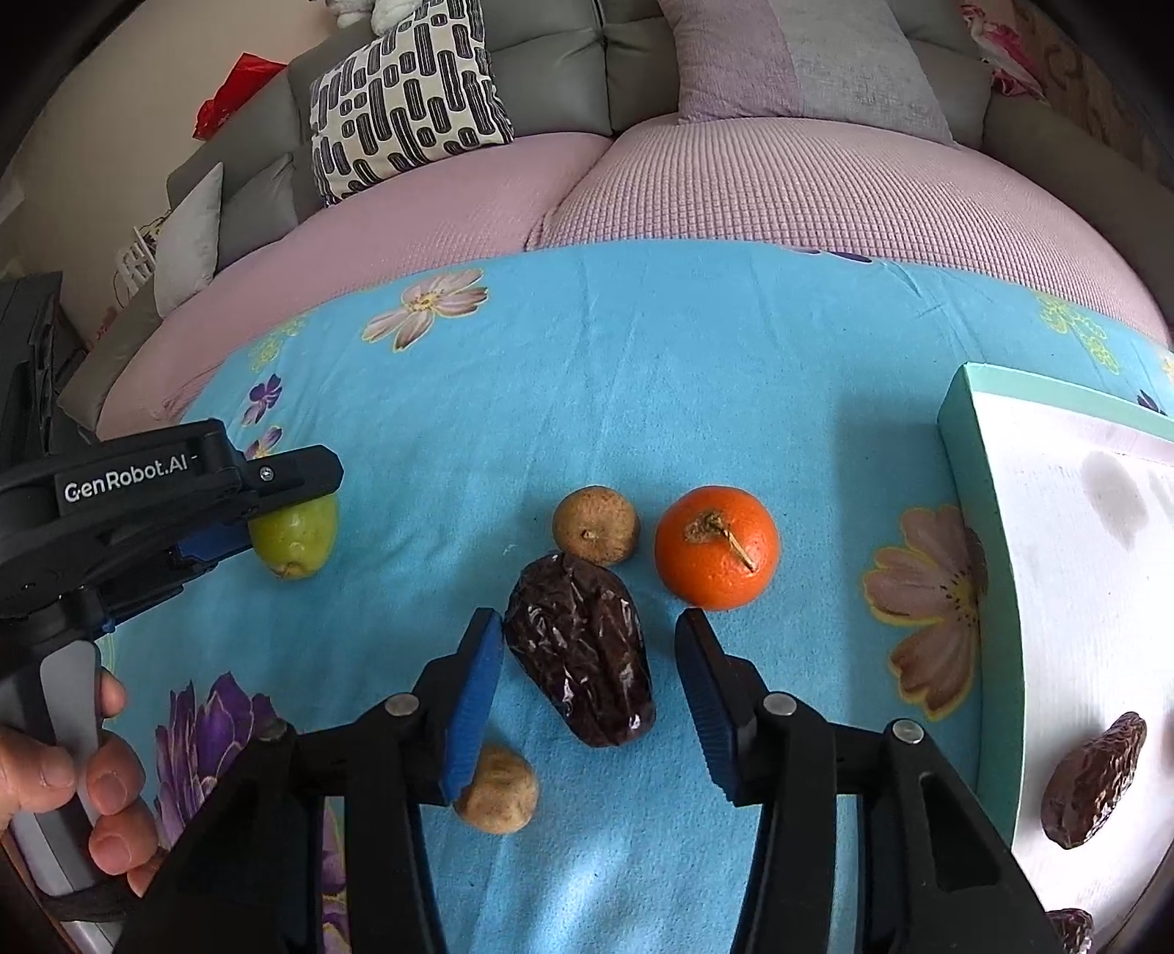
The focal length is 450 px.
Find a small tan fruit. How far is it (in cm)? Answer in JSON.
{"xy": [596, 525], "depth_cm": 13.1}
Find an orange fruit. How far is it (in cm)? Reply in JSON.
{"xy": [715, 538], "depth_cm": 11.1}
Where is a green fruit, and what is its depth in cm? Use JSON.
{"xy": [295, 538], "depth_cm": 13.7}
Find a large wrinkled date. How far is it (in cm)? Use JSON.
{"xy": [572, 624], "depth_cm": 10.7}
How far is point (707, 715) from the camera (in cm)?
8.4
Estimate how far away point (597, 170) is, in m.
0.386
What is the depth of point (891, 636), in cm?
10.7
